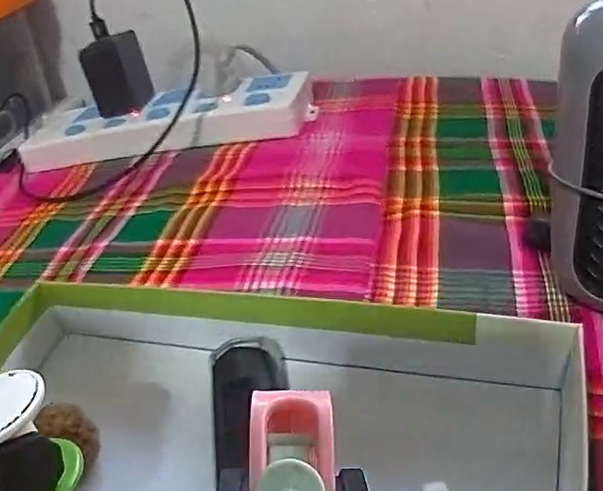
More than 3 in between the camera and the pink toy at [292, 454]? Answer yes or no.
Yes.

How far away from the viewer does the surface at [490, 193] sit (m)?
Roughly 0.31 m.

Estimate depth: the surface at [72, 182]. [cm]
Roughly 43 cm.

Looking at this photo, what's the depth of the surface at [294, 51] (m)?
Roughly 0.54 m.

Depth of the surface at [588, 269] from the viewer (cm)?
Roughly 21 cm.

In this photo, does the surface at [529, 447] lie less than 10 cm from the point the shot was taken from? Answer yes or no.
No.

